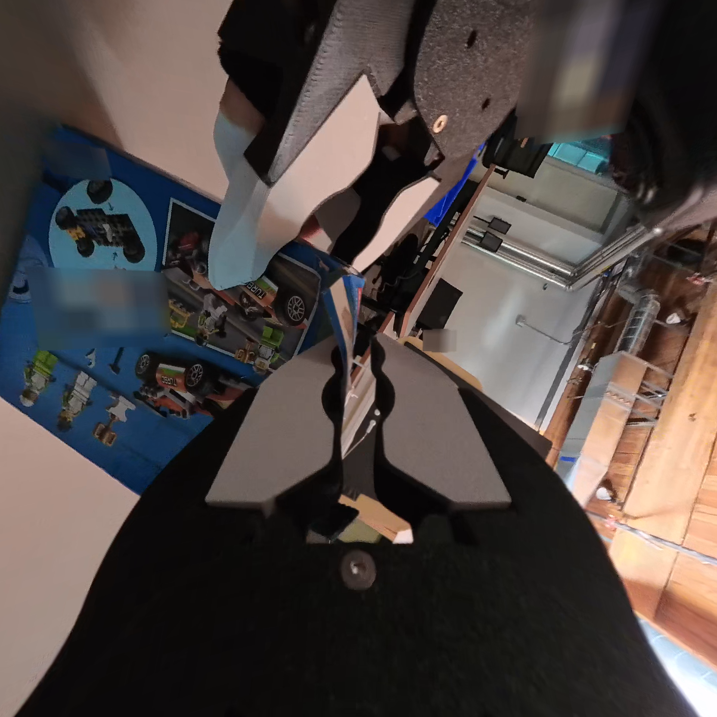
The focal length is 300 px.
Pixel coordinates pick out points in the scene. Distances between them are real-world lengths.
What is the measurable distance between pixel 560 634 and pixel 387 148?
0.165 meters

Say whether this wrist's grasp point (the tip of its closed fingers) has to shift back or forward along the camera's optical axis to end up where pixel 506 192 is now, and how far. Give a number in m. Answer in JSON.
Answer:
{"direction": "forward", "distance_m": 4.672}

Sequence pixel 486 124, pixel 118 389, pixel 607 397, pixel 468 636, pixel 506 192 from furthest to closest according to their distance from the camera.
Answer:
pixel 506 192 → pixel 607 397 → pixel 118 389 → pixel 486 124 → pixel 468 636

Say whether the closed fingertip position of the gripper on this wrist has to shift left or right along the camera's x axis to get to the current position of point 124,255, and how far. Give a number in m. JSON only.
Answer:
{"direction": "left", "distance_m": 0.110}

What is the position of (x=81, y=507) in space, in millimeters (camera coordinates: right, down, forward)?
(-257, 138, 280)

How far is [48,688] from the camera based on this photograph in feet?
0.135

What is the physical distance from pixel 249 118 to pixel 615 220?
19.938 ft

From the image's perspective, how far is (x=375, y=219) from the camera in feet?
0.472

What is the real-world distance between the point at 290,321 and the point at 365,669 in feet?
0.361

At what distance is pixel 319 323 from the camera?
0.413 ft

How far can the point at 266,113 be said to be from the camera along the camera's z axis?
0.093m

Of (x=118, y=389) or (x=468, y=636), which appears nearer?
(x=468, y=636)

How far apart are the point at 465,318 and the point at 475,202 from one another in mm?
3107

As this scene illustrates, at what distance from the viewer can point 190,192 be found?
0.412 ft

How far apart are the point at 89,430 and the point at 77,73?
172 mm

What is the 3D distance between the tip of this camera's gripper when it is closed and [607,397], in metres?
3.712

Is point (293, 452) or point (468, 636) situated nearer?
point (468, 636)

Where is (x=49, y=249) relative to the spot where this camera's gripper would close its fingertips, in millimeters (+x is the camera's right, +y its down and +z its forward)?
(-152, -45, 3)

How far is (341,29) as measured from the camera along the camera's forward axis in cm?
7.0

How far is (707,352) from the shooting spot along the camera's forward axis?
2.759m

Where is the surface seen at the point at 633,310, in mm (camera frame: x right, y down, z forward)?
(3014, -529, 3292)

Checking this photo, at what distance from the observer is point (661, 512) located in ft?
8.047

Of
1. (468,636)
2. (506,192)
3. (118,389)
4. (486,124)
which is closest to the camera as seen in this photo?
(468,636)

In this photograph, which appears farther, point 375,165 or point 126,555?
point 375,165

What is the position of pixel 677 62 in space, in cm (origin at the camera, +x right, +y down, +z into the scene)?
(6.8, -6.3, 6.4)

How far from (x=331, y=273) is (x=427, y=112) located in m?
0.062

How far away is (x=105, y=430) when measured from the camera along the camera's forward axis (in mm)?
159
